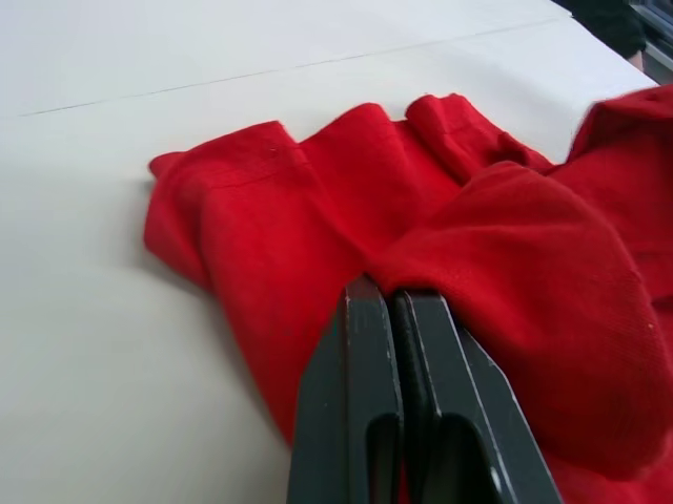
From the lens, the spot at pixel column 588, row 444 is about 7.6 cm away.
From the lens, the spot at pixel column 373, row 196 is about 15.1 cm away.
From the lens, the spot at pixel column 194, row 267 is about 12.4 cm away.
